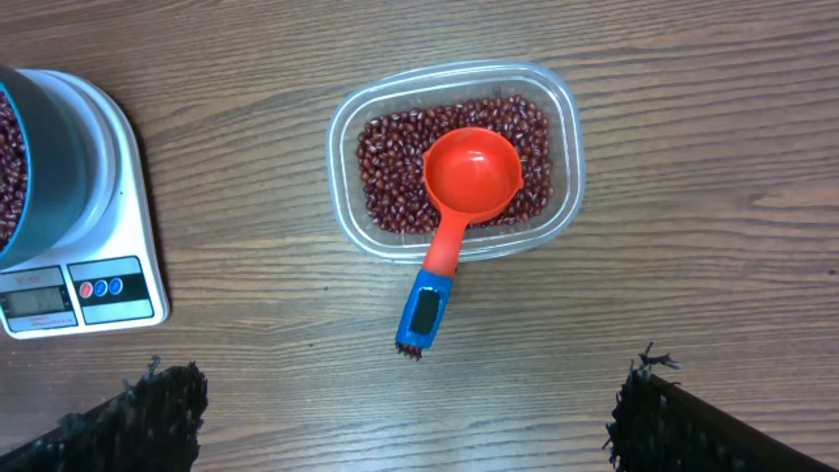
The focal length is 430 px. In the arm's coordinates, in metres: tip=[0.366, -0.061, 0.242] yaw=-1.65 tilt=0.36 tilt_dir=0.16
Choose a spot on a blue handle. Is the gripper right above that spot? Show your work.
Blue handle: at (424, 312)
Spot straight below the gripper: (442, 269)
Error right in the picture ≈ -0.010 m
Error up in the picture ≈ -0.025 m
Picture right, in the arm's axes = (cos(yaw), sin(yaw)) = (cos(-1.65), sin(-1.65)) = (-0.079, -0.997)
Picture up, in the arm's axes = (-sin(yaw), cos(yaw)) = (0.997, -0.079)
Move = error right × picture right + error up × picture up = -0.010 × (-0.079, -0.997) + (-0.025) × (0.997, -0.079) = (-0.024, 0.012) m
Goal = tip + move = (0.366, -0.061) + (-0.024, 0.012) = (0.342, -0.049) m
Distance to move = √((-0.024)² + 0.012²) = 0.027 m
Lined up (within 0.02 m)? 0.027 ≥ 0.02, so no
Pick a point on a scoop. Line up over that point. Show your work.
Scoop: at (473, 164)
Spot straight below the gripper: (442, 269)
Error right in the picture ≈ 0.020 m
Error up in the picture ≈ 0.067 m
Picture right, in the arm's axes = (cos(yaw), sin(yaw)) = (cos(-1.65), sin(-1.65)) = (-0.079, -0.997)
Picture up, in the arm's axes = (-sin(yaw), cos(yaw)) = (0.997, -0.079)
Move = error right × picture right + error up × picture up = 0.020 × (-0.079, -0.997) + 0.067 × (0.997, -0.079) = (0.065, -0.025) m
Goal = tip + move = (0.366, -0.061) + (0.065, -0.025) = (0.431, -0.086) m
Distance to move = √(0.065² + (-0.025)²) = 0.070 m
Already lined up (within 0.02 m)? 0.070 ≥ 0.02, so no
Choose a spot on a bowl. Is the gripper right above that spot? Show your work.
Bowl: at (447, 84)
Spot straight below the gripper: (442, 269)
Error right in the picture ≈ 0.002 m
Error up in the picture ≈ 0.116 m
Picture right, in the arm's axes = (cos(yaw), sin(yaw)) = (cos(-1.65), sin(-1.65)) = (-0.079, -0.997)
Picture up, in the arm's axes = (-sin(yaw), cos(yaw)) = (0.997, -0.079)
Move = error right × picture right + error up × picture up = 0.002 × (-0.079, -0.997) + 0.116 × (0.997, -0.079) = (0.115, -0.011) m
Goal = tip + move = (0.366, -0.061) + (0.115, -0.011) = (0.481, -0.072) m
Distance to move = √(0.115² + (-0.011)²) = 0.116 m
Lined up (within 0.02 m)? 0.116 ≥ 0.02, so no
